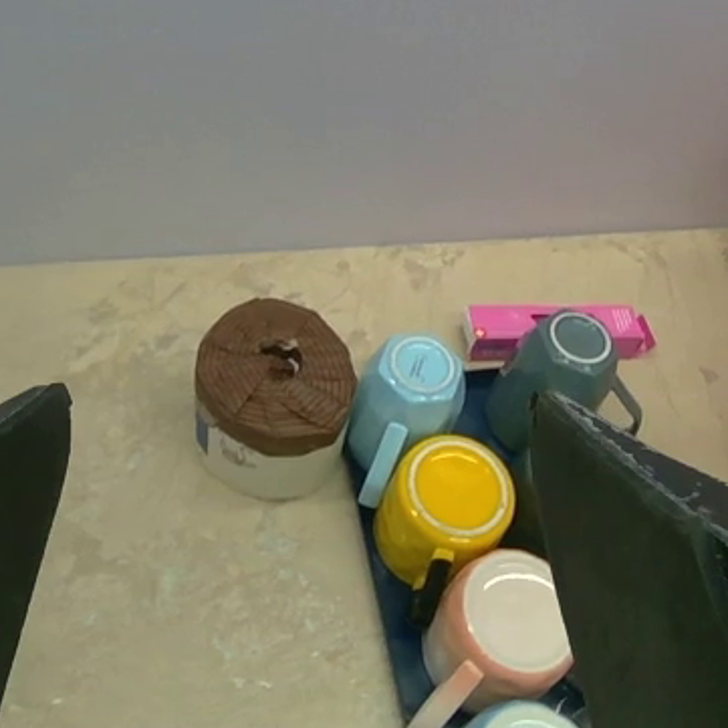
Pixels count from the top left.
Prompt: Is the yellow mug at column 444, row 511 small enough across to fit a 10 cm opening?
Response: yes

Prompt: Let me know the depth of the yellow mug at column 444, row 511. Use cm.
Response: about 51.9 cm

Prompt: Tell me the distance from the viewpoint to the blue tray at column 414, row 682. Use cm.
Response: about 52.7 cm

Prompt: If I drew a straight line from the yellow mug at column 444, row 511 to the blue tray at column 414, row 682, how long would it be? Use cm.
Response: about 12.1 cm

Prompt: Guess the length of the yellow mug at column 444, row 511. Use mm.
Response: about 112 mm

